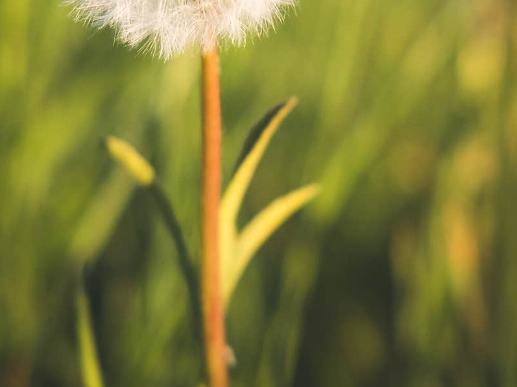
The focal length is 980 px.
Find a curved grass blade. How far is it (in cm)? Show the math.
Pixel: (166, 214)
Endpoints: (113, 136), (201, 337)
Span in pixels = √((201 − 113)² + (337 − 136)²) = 219 px
Physical span ≈ 3.7 cm
Depth = focal length × physical span / span in pixels = 980 × 3.7 / 219 = 16.6 cm
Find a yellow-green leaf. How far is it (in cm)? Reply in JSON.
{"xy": [94, 377], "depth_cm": 17.7}
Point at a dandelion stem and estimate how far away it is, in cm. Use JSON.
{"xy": [211, 261], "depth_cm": 15.6}
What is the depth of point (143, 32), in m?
0.162
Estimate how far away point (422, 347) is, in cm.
23.4
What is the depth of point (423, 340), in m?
0.234
